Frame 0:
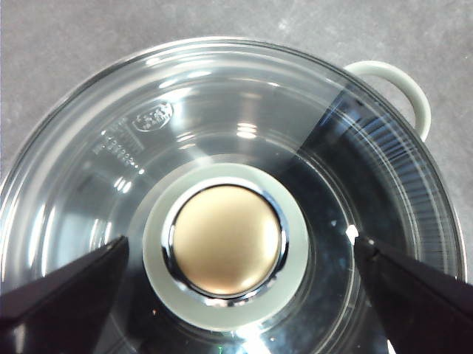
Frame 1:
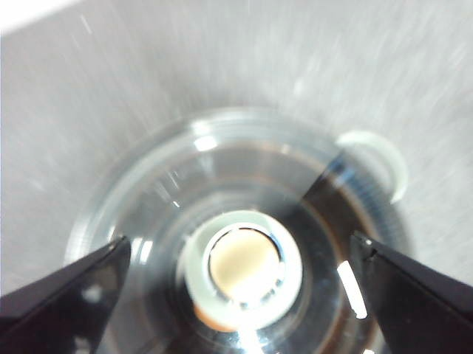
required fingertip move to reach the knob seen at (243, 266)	0.00 metres to the right; 0.04 metres down; 0.04 metres forward
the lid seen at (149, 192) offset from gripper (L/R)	0.07 metres to the left
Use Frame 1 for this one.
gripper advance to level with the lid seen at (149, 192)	0.13 metres
